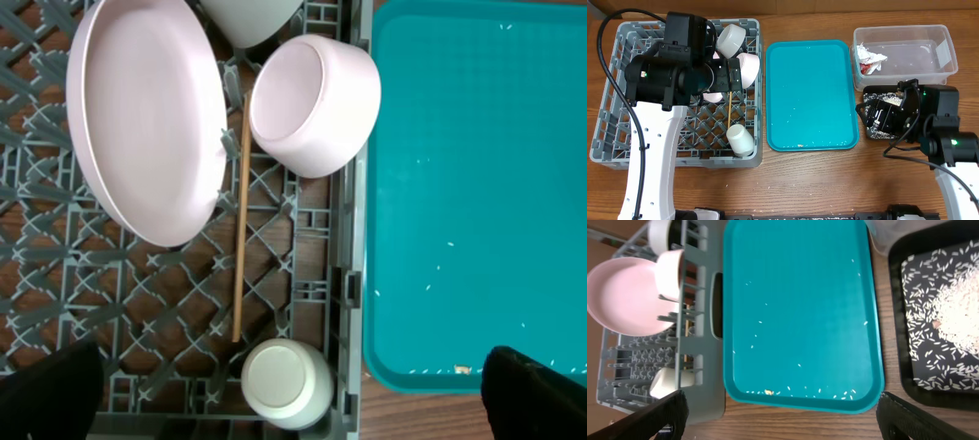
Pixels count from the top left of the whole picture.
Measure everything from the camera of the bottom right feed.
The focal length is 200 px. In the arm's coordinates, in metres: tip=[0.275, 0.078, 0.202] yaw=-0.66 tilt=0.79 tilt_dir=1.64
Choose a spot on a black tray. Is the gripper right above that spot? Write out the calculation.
Black tray: pixel (938, 394)
Spot straight below the gripper: (867, 372)
Gap right in the image: about 0.073 m
Gap up in the image: about -0.019 m
Image right, in the arm's axes = (cos(yaw), sin(yaw)) = (cos(-0.66), sin(-0.66)) = (0.790, -0.613)
Image up, in the arm's axes = (-sin(yaw), cos(yaw)) = (0.613, 0.790)
Move = gap right * image right + gap up * image up = 0.073 * (0.790, -0.613) + (-0.019) * (0.613, 0.790) = (0.046, -0.060) m
Target = tip + move = (0.275, 0.078) + (0.046, -0.060) = (0.321, 0.018) m
Length of the move = sqrt(0.046^2 + (-0.060)^2) = 0.076 m
Lined up (within 0.02 m)? 0.076 >= 0.02, so no
